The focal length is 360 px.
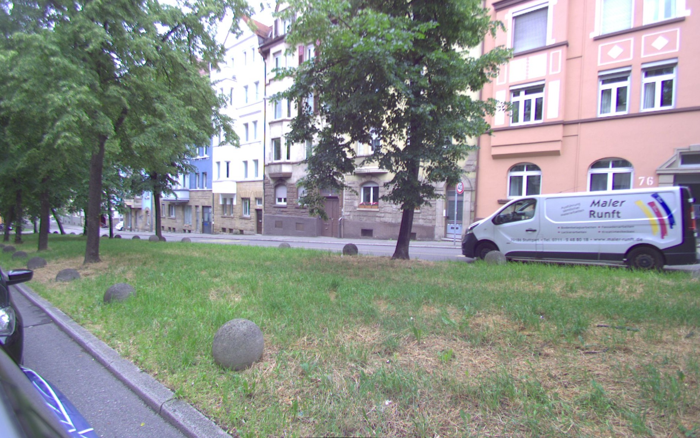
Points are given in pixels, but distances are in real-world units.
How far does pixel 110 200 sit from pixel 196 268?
19.0m

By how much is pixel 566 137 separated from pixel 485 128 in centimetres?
997

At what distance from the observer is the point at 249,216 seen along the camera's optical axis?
31997 mm

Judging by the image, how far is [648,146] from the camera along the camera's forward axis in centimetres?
1358

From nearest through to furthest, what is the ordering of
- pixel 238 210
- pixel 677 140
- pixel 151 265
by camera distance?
1. pixel 151 265
2. pixel 677 140
3. pixel 238 210

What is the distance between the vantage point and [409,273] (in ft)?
23.3

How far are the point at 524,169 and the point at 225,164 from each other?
2430cm

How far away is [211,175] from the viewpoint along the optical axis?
118 ft

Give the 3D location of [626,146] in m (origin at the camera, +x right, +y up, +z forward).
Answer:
(10.89, 2.68, 14.02)

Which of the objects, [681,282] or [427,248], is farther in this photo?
[427,248]

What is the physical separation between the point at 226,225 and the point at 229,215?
96 cm

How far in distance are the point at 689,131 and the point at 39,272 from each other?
21.5 metres

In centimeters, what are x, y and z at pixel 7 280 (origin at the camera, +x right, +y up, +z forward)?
(-322, -59, 347)

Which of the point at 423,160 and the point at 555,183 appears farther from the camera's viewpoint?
the point at 555,183

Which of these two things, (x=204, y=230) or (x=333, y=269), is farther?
(x=204, y=230)

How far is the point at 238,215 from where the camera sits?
32.8m

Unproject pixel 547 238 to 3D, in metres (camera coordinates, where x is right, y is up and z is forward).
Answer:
(5.15, -0.50, 9.23)

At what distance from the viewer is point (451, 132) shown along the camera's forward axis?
708cm

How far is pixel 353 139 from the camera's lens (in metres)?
8.88

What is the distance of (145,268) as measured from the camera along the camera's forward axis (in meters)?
9.40

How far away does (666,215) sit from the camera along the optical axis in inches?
303

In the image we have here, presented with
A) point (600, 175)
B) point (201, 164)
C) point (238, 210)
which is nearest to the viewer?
point (600, 175)

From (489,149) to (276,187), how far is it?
1709 centimetres
